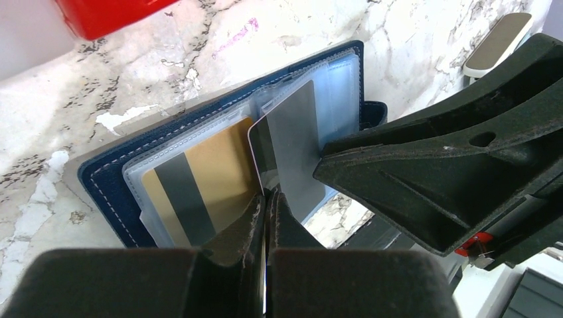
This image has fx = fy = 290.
Operator: You're trying to reach the red bin near <106, 13>. Move left or right?
Robot: left
Operator: Where does the gold credit card near <212, 159> sit laterally compared with the fingertips in millimetres?
Robot: 24 to the left
Operator: how much distance between gripper fingers and the grey credit card near <299, 139>
I need it in millimetres. Number only.
Robot: 36
Operator: Relative to my fingertips, how far to the side is the navy card holder near <99, 179> in millimetres?
Robot: 57 to the left
